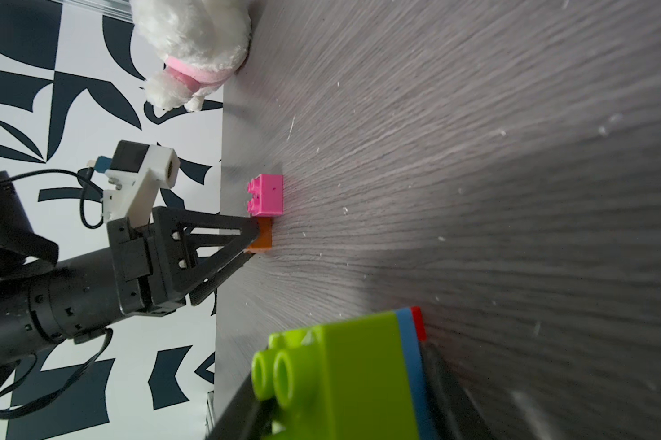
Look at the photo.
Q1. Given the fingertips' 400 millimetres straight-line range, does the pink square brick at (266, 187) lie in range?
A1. Yes.

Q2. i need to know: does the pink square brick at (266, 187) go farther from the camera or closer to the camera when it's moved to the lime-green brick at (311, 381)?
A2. Closer.

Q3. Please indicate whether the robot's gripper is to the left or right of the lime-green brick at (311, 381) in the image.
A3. Right.

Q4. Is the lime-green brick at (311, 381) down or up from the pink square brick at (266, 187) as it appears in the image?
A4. Down.

